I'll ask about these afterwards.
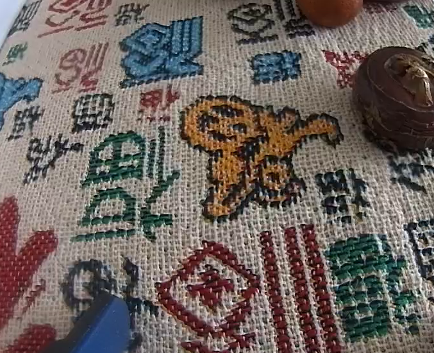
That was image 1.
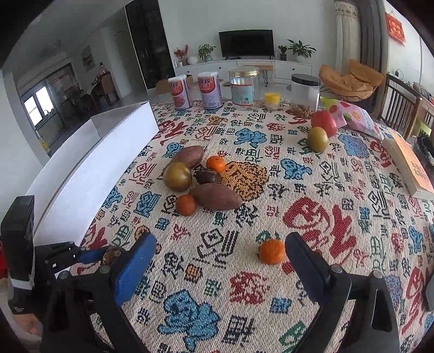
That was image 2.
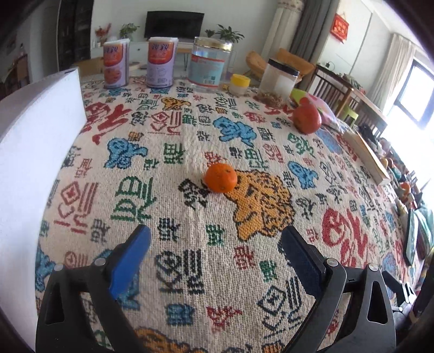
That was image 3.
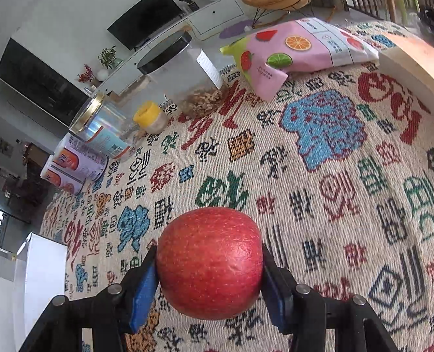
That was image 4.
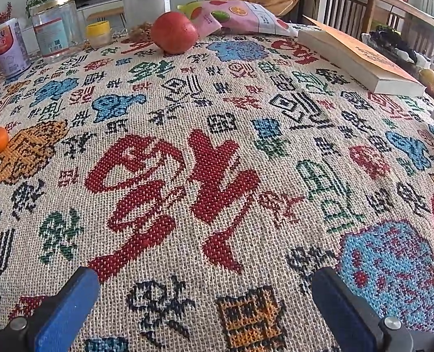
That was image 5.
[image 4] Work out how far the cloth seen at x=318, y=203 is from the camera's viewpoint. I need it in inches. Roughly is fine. 6
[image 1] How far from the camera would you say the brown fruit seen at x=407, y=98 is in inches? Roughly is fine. 5
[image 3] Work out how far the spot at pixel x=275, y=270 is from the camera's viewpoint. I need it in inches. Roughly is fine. 5
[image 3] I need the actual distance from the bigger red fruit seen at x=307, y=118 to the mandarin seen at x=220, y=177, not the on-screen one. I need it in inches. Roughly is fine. 10
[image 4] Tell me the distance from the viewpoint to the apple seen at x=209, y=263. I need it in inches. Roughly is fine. 3
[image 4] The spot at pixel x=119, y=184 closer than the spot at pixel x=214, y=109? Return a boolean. false
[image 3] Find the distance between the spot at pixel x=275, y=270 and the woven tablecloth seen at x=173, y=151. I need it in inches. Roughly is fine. 7
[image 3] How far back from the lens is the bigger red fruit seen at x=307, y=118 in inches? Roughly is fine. 12
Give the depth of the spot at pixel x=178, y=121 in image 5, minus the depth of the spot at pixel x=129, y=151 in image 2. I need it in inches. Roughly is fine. -5
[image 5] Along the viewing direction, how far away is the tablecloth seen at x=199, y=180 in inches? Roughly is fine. 7
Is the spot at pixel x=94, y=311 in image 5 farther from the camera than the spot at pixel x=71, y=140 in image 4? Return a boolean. false
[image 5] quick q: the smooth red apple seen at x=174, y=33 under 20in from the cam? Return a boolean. true
